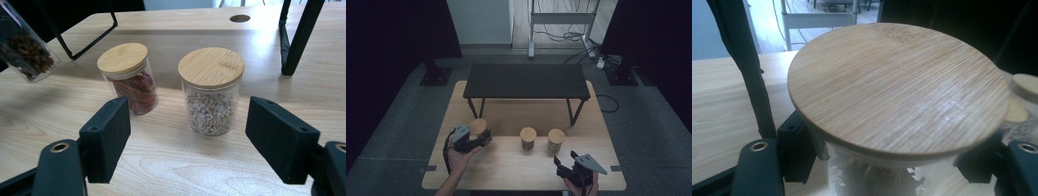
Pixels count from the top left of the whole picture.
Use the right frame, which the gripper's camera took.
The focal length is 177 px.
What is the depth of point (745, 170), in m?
0.056
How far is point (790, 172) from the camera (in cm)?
7.5
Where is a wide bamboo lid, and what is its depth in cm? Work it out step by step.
Position in the image: (898, 86)
Opposite edges: (790, 95), (1008, 95)
Size in pixels = 1008 - 790 = 218 px
Real size: about 7.6 cm
Depth = focal length * real size / size in pixels = 177 * 7.6 / 218 = 6.2 cm
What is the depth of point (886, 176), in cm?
6.1
